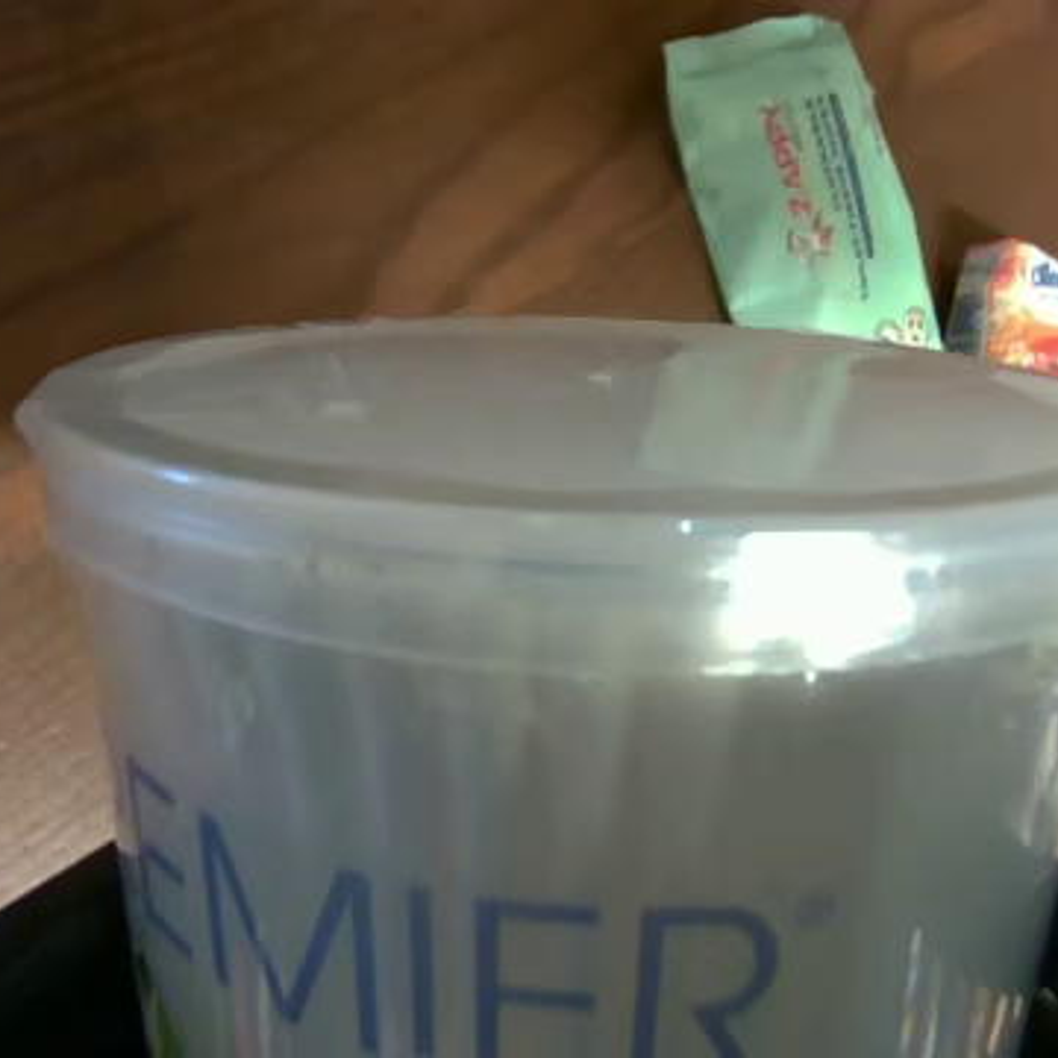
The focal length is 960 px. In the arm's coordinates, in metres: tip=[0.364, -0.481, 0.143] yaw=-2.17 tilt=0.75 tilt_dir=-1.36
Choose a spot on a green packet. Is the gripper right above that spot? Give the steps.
Green packet: at (794, 186)
Where the gripper would land: (562, 868)
Error right in the image ~ 0.143 m
Error up in the image ~ 0.142 m
Image right, in the arm's axes = (cos(yaw), sin(yaw)) = (cos(-2.17), sin(-2.17)) = (-0.564, -0.826)
Image up, in the arm's axes = (-sin(yaw), cos(yaw)) = (0.826, -0.564)
Move = error right * image right + error up * image up = 0.143 * (-0.564, -0.826) + 0.142 * (0.826, -0.564) = (0.037, -0.198) m
Target = tip + move = (0.364, -0.481) + (0.037, -0.198) = (0.401, -0.679) m
Distance to move = sqrt(0.037**2 + (-0.198)**2) = 0.201 m
Lined up (within 0.02 m)? 0.201 >= 0.02, so no
